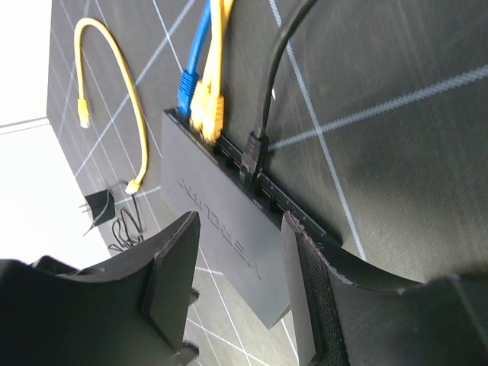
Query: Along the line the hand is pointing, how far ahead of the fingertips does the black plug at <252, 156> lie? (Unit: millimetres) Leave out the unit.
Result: 44
